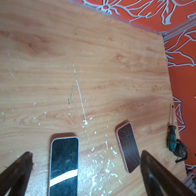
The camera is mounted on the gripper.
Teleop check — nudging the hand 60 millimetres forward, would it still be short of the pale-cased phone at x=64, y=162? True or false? true
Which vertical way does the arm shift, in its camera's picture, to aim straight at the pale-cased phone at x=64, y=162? down
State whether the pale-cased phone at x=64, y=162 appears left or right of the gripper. left
